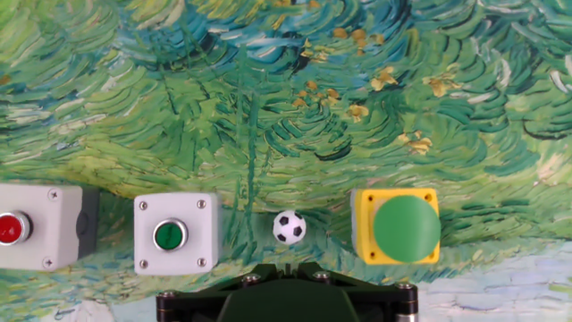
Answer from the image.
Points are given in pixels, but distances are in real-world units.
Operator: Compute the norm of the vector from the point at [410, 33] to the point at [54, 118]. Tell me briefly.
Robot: Looks like 15.9 inches.
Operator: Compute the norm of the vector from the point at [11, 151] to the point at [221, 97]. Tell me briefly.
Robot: Looks like 9.2 inches.
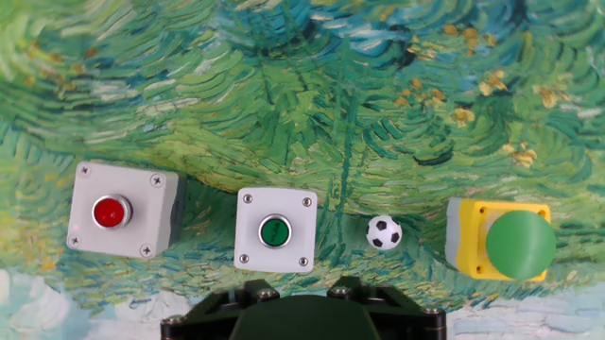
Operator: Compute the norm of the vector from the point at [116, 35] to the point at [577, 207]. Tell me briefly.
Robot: Looks like 20.2 inches.
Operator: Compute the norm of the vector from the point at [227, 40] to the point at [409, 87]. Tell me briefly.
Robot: Looks like 7.7 inches.
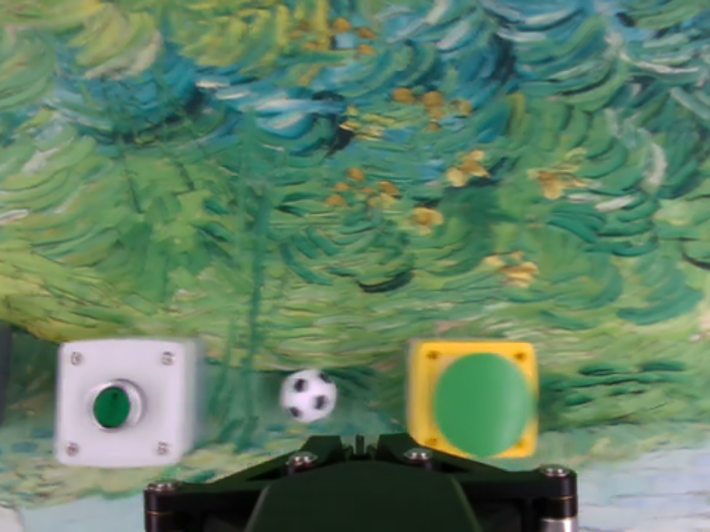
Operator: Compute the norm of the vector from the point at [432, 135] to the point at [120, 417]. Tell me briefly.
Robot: Looks like 11.0 inches.
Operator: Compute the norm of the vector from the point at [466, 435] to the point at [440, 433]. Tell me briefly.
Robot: Looks like 0.8 inches.
